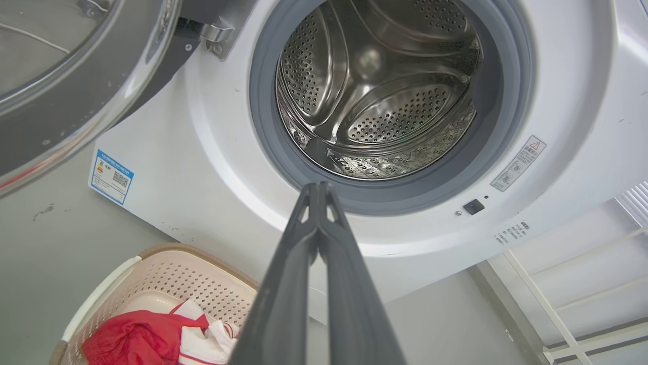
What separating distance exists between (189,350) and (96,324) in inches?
5.35

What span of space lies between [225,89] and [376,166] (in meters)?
0.484

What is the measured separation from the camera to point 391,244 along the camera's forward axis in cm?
44.1

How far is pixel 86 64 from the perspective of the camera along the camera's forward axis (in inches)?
6.36

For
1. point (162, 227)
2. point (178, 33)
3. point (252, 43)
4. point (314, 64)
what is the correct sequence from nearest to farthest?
point (178, 33) → point (252, 43) → point (162, 227) → point (314, 64)

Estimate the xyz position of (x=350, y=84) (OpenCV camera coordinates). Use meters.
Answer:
(0.077, -0.248, 0.683)

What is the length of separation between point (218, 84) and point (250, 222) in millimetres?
231

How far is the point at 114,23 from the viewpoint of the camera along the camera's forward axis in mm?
145

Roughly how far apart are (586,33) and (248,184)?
461 mm

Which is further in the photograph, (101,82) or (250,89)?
(250,89)

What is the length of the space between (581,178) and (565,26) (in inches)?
7.46

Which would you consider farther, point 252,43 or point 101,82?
point 252,43

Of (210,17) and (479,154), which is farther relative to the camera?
(479,154)

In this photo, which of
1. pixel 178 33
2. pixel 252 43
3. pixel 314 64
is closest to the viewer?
pixel 178 33

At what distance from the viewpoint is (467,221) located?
0.392 m

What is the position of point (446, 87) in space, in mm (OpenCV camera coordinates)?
(331, -233, 659)

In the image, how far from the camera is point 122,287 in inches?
13.93

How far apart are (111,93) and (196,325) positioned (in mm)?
432

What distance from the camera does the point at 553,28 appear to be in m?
0.242

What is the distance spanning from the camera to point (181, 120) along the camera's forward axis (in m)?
0.349

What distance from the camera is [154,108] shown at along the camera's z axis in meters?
0.344

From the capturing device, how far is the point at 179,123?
13.85 inches

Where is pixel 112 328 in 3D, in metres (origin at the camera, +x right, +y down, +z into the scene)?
(-0.305, 0.222, 0.348)
